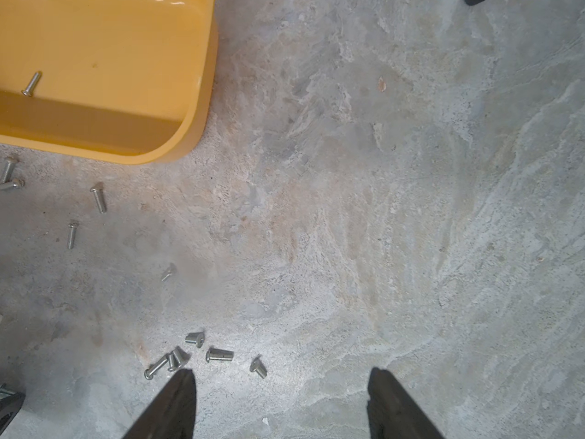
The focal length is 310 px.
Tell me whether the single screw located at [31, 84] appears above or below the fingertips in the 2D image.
above
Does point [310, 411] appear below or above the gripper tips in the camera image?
below
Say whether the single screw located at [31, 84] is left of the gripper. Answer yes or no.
yes
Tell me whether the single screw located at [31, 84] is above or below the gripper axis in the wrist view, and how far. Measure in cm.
up: 5.3 cm
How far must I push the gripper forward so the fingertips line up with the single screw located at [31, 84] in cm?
approximately 24.4 cm
